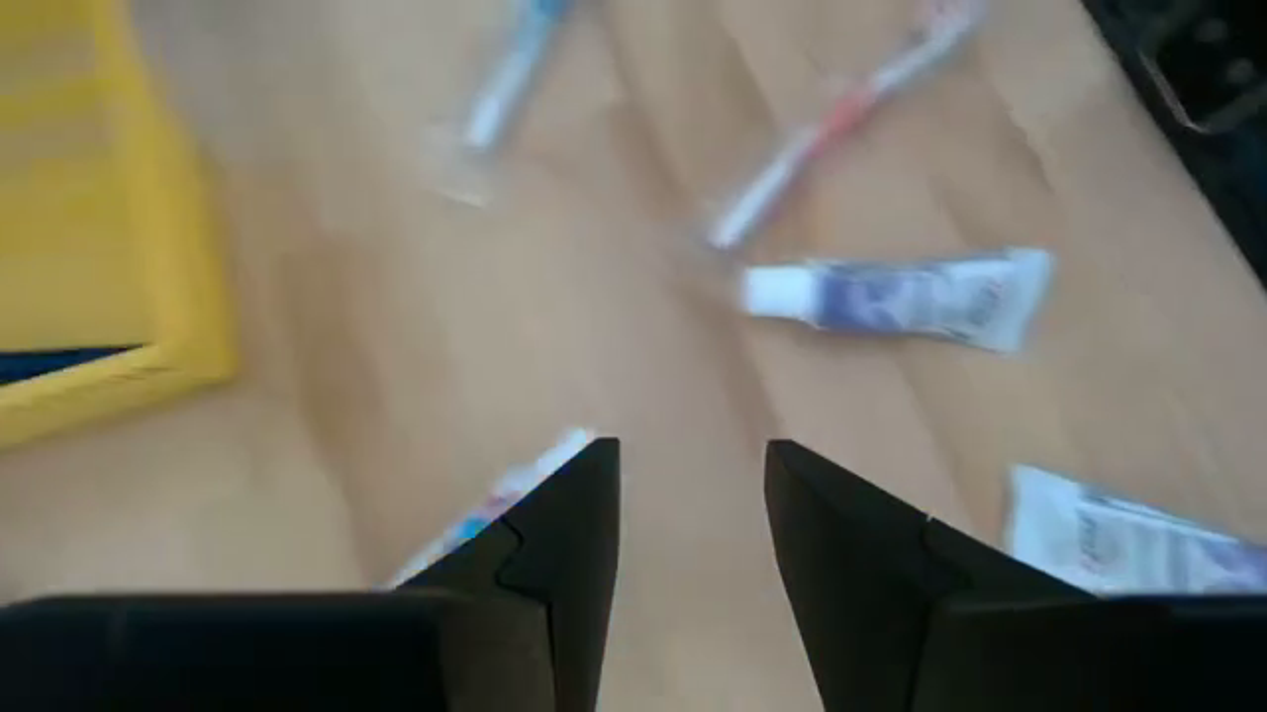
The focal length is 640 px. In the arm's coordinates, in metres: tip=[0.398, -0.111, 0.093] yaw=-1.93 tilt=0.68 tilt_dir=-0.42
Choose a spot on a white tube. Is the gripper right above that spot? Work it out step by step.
White tube: pixel (901, 299)
Where the gripper would land: (658, 523)
Error right in the picture ≈ 0.077 m
Error up in the picture ≈ 0.067 m
Picture right, in the arm's axes = (cos(yaw), sin(yaw)) = (cos(-1.93), sin(-1.93)) = (-0.352, -0.936)
Picture up, in the arm's axes = (-sin(yaw), cos(yaw)) = (0.936, -0.352)
Move = error right × picture right + error up × picture up = 0.077 × (-0.352, -0.936) + 0.067 × (0.936, -0.352) = (0.036, -0.096) m
New position = tip + move = (0.398, -0.111) + (0.036, -0.096) = (0.434, -0.207) m
Distance to move = √(0.036² + (-0.096)²) = 0.103 m
Lined up (within 0.02 m)? 0.103 ≥ 0.02, so no
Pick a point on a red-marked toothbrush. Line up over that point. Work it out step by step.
Red-marked toothbrush: pixel (838, 121)
Where the gripper would land: (658, 523)
Error right in the picture ≈ 0.070 m
Error up in the picture ≈ 0.147 m
Picture right, in the arm's axes = (cos(yaw), sin(yaw)) = (cos(-1.93), sin(-1.93)) = (-0.352, -0.936)
Picture up, in the arm's axes = (-sin(yaw), cos(yaw)) = (0.936, -0.352)
Move = error right × picture right + error up × picture up = 0.070 × (-0.352, -0.936) + 0.147 × (0.936, -0.352) = (0.113, -0.117) m
New position = tip + move = (0.398, -0.111) + (0.113, -0.117) = (0.511, -0.228) m
Distance to move = √(0.113² + (-0.117)²) = 0.163 m
Lined up already (within 0.02 m)? 0.163 ≥ 0.02, so no
